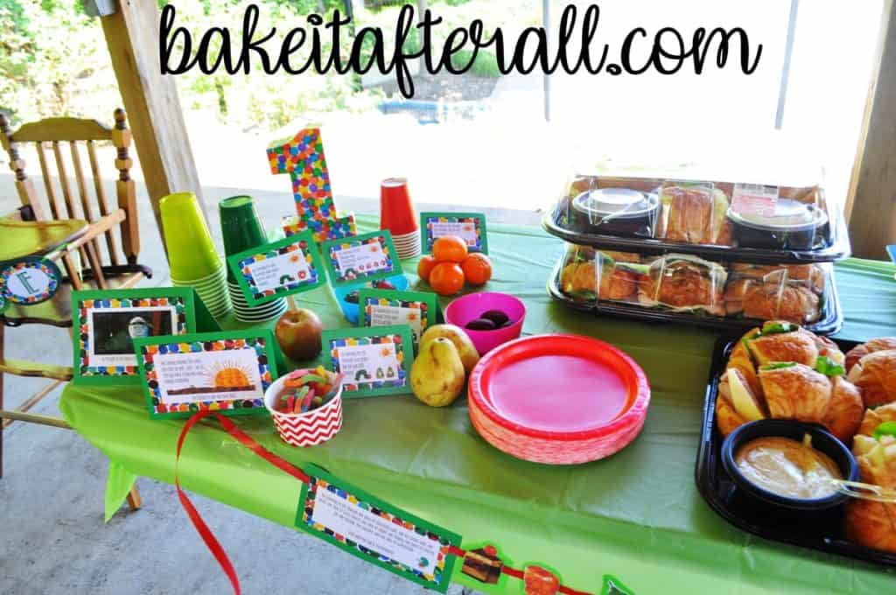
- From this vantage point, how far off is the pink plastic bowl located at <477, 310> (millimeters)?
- The camera is 1052mm from the pink plastic bowl located at <477, 310>.
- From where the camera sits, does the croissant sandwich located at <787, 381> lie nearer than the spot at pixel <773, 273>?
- Yes
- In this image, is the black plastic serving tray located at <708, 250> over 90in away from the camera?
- No
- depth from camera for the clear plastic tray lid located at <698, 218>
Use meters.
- Somewhere near 1.008m.
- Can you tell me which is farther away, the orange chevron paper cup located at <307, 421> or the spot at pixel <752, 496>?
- The orange chevron paper cup located at <307, 421> lies farther out.
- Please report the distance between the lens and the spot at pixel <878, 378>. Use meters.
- The depth is 0.809m.
